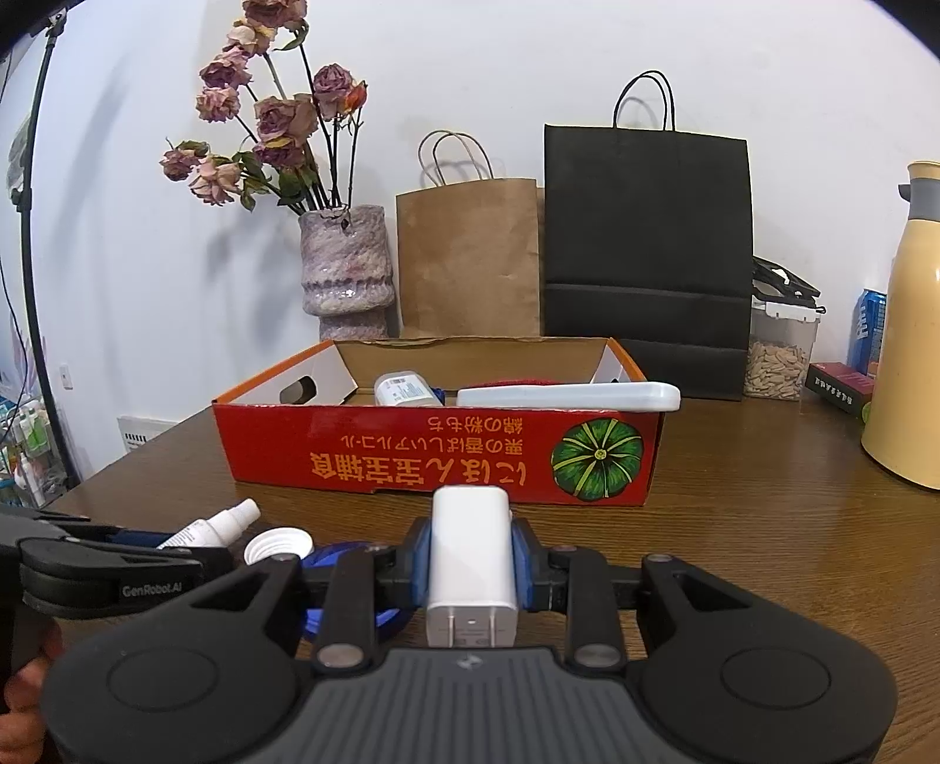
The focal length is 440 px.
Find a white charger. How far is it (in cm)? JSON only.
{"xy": [472, 568], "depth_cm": 10.5}
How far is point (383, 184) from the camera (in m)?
0.59
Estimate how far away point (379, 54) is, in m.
0.50
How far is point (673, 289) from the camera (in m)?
0.45
